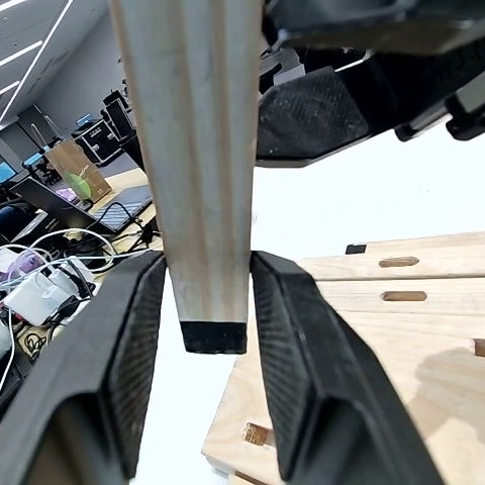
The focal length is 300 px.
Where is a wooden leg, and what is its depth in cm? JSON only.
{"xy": [189, 51], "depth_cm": 6.0}
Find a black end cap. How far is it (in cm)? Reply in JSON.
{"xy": [205, 337], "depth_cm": 11.8}
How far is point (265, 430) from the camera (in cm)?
22.5
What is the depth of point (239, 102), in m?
0.07
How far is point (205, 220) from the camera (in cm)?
9.0
